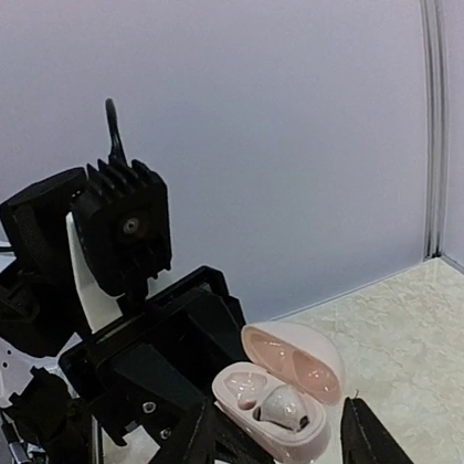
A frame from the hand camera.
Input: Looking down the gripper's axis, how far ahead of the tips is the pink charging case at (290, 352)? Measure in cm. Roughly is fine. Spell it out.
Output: Three centimetres
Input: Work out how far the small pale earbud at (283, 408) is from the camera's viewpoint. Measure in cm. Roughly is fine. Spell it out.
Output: Eleven centimetres
